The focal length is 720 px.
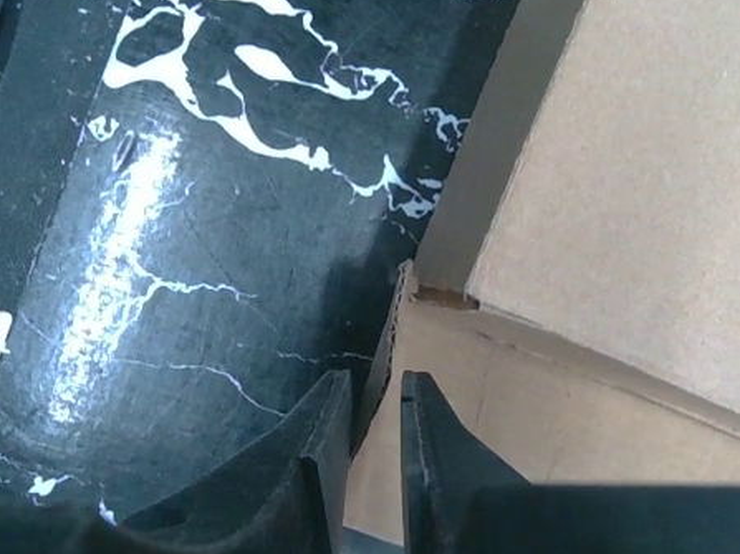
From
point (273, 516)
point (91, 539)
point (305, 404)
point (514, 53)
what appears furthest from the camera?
point (514, 53)

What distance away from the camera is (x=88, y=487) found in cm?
18.2

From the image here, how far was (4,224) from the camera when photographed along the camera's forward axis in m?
0.185

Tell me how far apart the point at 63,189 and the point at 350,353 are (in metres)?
0.081

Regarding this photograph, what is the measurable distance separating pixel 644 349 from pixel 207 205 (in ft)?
0.363

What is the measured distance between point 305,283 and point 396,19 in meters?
0.072

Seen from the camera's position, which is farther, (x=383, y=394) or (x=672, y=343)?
(x=383, y=394)

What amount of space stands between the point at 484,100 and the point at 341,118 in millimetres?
37

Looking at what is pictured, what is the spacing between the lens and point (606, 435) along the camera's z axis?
18.3cm

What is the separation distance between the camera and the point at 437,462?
0.092m

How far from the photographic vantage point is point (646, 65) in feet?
0.423

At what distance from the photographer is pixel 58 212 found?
0.180 m

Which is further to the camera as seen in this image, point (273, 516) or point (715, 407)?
point (715, 407)

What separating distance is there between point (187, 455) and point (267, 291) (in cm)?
4.7

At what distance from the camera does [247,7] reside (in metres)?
0.183

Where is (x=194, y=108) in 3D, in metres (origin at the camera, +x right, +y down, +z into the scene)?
(-0.043, -0.042, 0.183)

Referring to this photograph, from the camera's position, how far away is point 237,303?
185 mm

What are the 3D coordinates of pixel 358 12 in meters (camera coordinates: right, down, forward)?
(-0.003, -0.068, 0.186)

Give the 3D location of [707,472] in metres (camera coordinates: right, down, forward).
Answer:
(0.090, 0.052, 0.184)

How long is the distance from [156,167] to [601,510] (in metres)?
0.167

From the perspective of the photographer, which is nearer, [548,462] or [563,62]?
[563,62]

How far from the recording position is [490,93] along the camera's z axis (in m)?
0.177

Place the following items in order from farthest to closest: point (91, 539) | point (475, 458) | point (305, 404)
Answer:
point (305, 404), point (475, 458), point (91, 539)
